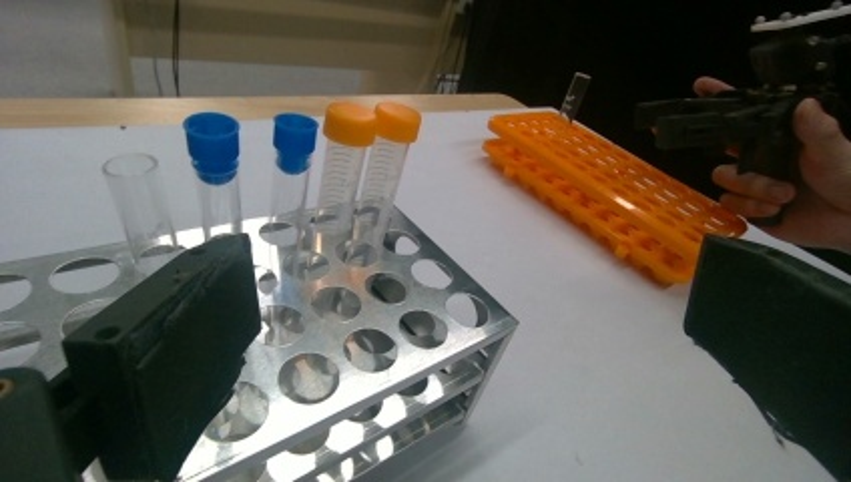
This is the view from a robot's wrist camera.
In centimeters, what is the displacement from the camera's optical center to the orange-capped tube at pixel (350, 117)? Use the axes x forward, y right, z up.
(16.7, -2.9, 4.7)

